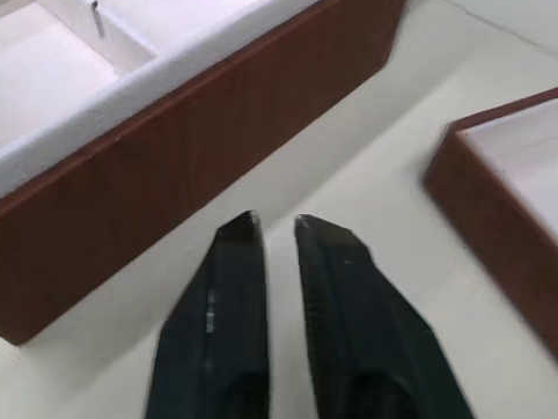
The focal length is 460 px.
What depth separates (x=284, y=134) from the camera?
0.518ft

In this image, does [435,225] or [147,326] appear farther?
[435,225]

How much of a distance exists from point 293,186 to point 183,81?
0.060 metres

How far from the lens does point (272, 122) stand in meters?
0.145

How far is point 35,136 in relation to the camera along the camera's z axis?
0.087 metres

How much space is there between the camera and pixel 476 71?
0.627ft

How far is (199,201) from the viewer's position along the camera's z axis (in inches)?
5.64

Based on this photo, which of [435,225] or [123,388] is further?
[435,225]

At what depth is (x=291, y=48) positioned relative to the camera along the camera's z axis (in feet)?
0.417

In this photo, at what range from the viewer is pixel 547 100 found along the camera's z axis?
142 millimetres

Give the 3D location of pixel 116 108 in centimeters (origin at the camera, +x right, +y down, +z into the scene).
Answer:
(-3.6, -2.3, 9.7)

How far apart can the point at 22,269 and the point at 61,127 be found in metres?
0.036

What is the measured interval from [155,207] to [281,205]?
4.4 centimetres

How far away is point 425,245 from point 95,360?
0.340ft

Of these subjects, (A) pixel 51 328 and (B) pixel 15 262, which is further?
(A) pixel 51 328

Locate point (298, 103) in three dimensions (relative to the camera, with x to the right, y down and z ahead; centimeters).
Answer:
(0.6, -3.5, 15.0)

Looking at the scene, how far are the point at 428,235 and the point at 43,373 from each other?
0.121 meters

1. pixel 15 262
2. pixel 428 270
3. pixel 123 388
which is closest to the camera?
pixel 15 262

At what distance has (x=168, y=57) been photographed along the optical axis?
0.101 meters

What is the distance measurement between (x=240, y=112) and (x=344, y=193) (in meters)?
0.048

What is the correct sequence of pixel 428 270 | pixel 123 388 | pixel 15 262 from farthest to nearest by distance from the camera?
pixel 428 270 > pixel 123 388 > pixel 15 262

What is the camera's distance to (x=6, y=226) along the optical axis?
0.090 metres

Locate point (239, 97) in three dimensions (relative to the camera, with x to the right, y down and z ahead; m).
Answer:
(-0.011, -0.031, 0.123)
